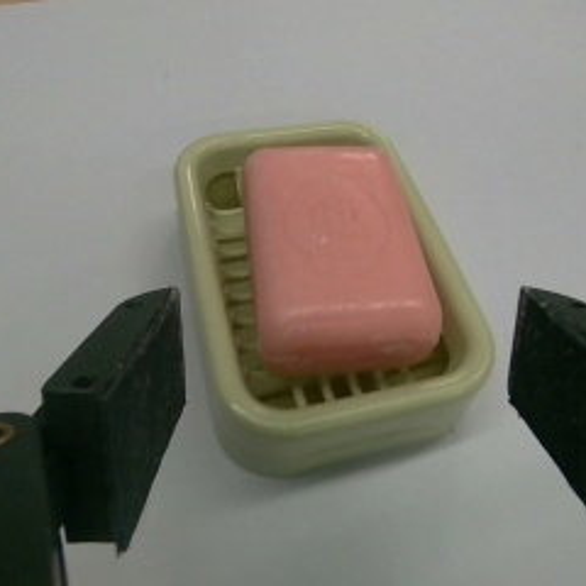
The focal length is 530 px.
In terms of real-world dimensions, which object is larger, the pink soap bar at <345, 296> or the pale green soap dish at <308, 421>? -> The pale green soap dish.
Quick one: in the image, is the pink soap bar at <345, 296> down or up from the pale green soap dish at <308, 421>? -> Up.
